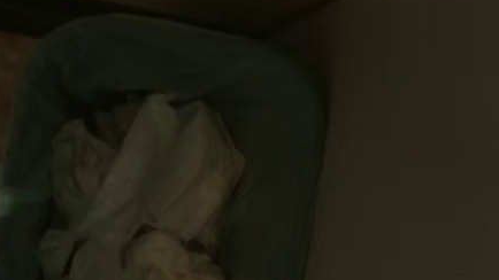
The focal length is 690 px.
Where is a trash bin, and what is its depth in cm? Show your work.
Pixel: (98, 59)
Opposite edges: (3, 204), (307, 246)
Size in pixels = sqrt((307 - 3)^2 + (246 - 204)^2) = 307 px
Actual size ≈ 26.0 cm
Depth = focal length * actual size / size in pixels = 690 * 26.0 / 307 = 58.4 cm
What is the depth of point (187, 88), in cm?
68.0
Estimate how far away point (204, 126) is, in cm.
76.0
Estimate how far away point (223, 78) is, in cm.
64.2
